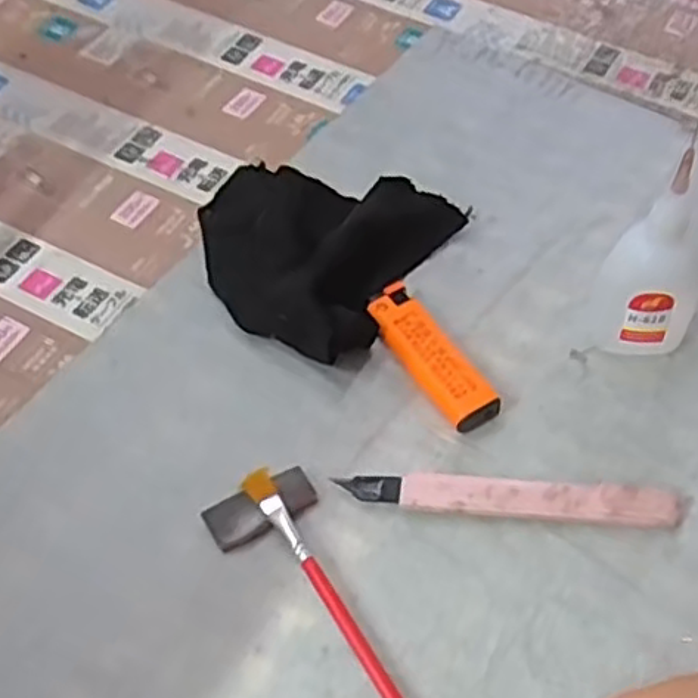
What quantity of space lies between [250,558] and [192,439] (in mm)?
63

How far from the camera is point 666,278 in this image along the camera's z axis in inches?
13.31

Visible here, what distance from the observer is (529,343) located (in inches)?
15.11

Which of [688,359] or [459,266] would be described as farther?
[459,266]

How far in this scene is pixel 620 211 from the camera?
431 mm

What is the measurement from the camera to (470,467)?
13.66 inches

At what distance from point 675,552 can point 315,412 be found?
163 millimetres

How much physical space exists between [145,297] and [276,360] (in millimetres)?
76

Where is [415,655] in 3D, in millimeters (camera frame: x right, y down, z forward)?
(24, 114, 299)

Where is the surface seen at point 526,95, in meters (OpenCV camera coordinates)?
(0.103, -0.143, 0.492)

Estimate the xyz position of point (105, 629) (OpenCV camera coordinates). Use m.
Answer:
(-0.090, 0.106, 0.315)

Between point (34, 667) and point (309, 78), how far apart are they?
352mm

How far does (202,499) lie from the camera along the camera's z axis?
343 mm

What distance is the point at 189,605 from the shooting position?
1.041 feet

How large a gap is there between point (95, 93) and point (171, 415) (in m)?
0.230

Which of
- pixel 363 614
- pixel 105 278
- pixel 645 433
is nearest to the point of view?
pixel 363 614

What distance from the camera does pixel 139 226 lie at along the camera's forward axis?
0.452m

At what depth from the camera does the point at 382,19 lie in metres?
0.539

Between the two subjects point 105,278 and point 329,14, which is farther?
point 329,14

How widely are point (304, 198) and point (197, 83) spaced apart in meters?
0.127

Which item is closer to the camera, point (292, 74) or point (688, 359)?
point (688, 359)

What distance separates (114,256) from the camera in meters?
0.439

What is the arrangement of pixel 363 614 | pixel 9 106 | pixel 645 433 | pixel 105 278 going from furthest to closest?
pixel 9 106, pixel 105 278, pixel 645 433, pixel 363 614
